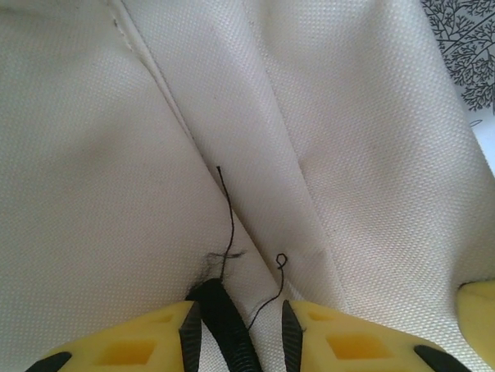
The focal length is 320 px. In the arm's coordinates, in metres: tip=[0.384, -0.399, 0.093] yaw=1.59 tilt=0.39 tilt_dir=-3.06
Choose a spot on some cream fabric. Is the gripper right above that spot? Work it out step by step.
Cream fabric: at (110, 107)
Spot straight below the gripper: (242, 297)
Offset right in the picture ≈ -0.041 m
Offset up in the picture ≈ 0.064 m
Picture right, in the arm's axes = (cos(yaw), sin(yaw)) = (cos(1.59), sin(1.59)) = (-0.019, 1.000)
Picture up, in the arm's axes = (-sin(yaw), cos(yaw)) = (-1.000, -0.019)
Move = offset right * picture right + offset up * picture up = -0.041 * (-0.019, 1.000) + 0.064 * (-1.000, -0.019) = (-0.063, -0.042) m
Goal = tip + move = (0.384, -0.399) + (-0.063, -0.042) = (0.321, -0.441) m
Distance to move = sqrt((-0.063)^2 + (-0.042)^2) = 0.076 m
Lined up (within 0.02 m)? 0.076 >= 0.02, so no
